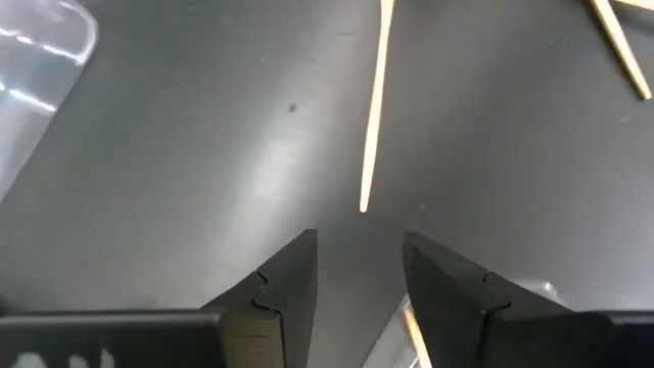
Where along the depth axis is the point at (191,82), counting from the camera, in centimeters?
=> It's 25.7 cm away.
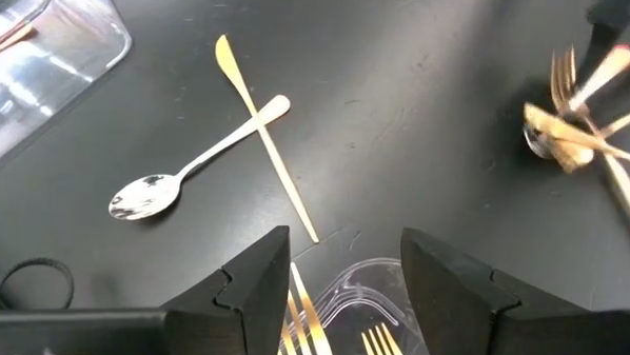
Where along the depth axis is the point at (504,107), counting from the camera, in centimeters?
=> It's 31.6 cm away.
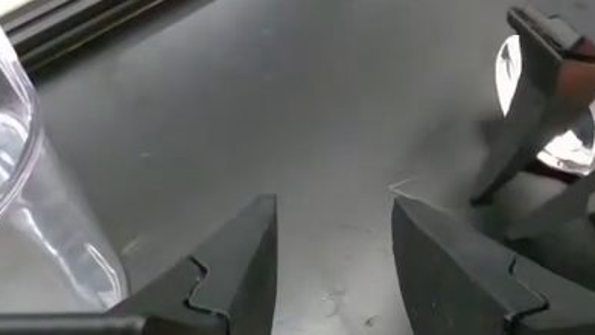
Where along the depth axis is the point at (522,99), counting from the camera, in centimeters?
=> It's 19.2 cm away.
